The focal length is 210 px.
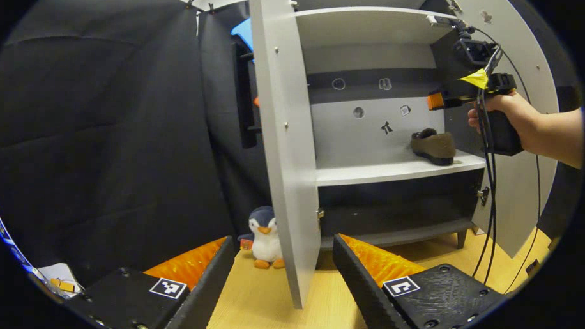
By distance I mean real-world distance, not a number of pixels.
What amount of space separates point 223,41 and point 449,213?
4.301 ft

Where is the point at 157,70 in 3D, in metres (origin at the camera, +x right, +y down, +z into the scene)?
(-0.532, -0.406, 0.591)

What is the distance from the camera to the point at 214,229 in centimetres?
92.4

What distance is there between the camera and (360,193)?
2.284 ft

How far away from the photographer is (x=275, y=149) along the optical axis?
196mm

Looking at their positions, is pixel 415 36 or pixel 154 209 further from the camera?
pixel 154 209

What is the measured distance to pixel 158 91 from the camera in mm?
621

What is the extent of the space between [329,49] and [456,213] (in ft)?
2.493

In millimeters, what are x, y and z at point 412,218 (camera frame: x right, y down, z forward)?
(391, 208, 565)

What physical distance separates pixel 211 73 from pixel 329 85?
0.611 metres

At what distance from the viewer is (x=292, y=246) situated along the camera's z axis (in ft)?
0.747

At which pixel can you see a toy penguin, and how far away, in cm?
(265, 237), 62.0 cm

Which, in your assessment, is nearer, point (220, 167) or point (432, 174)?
point (432, 174)

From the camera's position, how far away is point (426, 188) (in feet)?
2.151

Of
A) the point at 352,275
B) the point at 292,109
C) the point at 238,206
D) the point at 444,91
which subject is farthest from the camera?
the point at 238,206

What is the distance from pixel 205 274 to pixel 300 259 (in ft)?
0.677

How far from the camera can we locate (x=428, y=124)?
0.603m

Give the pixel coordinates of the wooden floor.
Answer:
(277, 326)

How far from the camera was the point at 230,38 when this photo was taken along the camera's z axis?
33.10 inches
